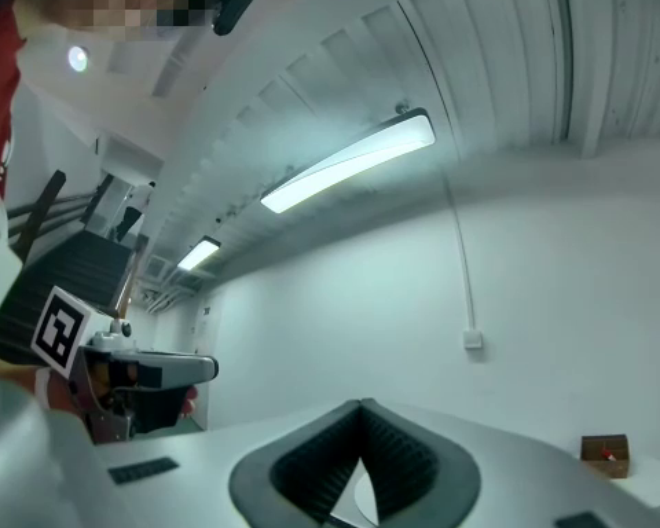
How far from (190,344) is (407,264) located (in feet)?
13.273

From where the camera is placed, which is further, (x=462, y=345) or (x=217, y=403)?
(x=217, y=403)

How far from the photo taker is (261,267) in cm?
251.2

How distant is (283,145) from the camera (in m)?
1.485

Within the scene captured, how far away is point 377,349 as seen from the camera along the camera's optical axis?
1.178 m

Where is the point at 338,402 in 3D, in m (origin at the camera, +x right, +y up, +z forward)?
(0.039, -0.908, 1.183)

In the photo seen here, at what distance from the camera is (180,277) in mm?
3576

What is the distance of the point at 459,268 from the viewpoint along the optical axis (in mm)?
1064

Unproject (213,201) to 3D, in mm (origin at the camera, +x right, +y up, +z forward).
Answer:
(-1229, 681, 2100)

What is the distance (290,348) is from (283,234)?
135.5 centimetres

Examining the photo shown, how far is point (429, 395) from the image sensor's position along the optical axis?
2.870 ft

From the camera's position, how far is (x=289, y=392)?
1.482 metres

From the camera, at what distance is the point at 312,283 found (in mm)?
1799

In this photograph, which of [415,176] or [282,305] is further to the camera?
[282,305]

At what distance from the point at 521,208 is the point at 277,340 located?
213.9 centimetres

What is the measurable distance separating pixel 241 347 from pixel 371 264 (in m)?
1.759

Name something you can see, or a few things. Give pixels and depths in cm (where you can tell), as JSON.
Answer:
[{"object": "dressing table", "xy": [655, 481]}, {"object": "small wall box", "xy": [473, 344], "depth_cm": 82.5}, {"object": "wooden box", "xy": [605, 455]}]

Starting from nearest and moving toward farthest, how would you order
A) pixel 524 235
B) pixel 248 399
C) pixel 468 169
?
pixel 524 235, pixel 468 169, pixel 248 399
